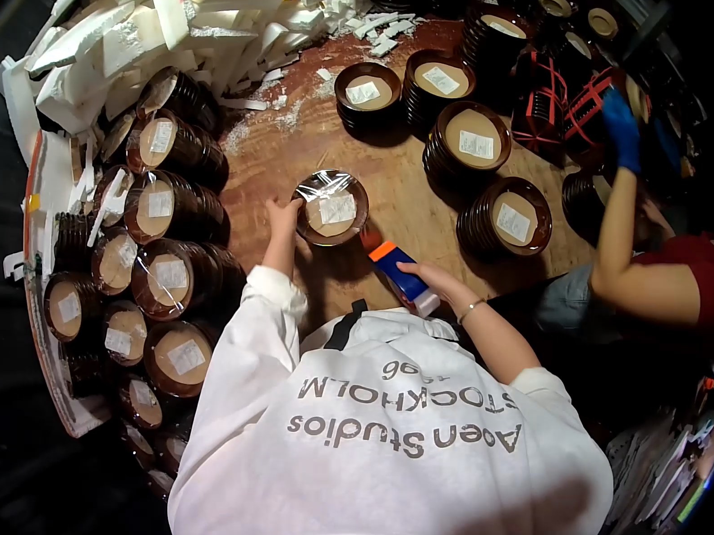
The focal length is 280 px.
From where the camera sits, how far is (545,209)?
0.42 m

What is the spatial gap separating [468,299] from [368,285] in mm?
254

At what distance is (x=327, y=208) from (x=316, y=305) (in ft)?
0.74

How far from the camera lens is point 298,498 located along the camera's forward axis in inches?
5.45

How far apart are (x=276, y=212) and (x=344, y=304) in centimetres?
26.8

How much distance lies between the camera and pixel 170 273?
424 mm

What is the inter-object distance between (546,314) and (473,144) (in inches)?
21.16

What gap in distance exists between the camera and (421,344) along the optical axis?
0.34 m

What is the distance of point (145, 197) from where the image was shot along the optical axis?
420 millimetres

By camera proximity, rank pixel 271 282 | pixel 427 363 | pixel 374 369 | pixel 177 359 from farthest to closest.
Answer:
pixel 177 359 → pixel 271 282 → pixel 427 363 → pixel 374 369

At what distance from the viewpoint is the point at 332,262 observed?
0.63 meters

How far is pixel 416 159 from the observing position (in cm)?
62.7

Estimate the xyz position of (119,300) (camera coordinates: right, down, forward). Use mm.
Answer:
(-491, 67, 414)

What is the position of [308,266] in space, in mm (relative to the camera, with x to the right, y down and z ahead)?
(-112, -4, 629)

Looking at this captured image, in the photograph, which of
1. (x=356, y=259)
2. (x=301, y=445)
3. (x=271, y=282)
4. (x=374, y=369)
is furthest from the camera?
(x=356, y=259)

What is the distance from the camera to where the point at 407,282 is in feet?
1.65

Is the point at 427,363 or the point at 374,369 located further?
the point at 427,363

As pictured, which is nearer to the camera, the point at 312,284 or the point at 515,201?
the point at 515,201

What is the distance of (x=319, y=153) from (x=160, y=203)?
386 millimetres

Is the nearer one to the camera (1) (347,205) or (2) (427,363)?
(2) (427,363)

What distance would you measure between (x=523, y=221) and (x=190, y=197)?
0.64m

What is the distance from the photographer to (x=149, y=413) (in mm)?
449

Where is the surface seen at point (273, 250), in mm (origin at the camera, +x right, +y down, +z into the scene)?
(-129, -26, 417)
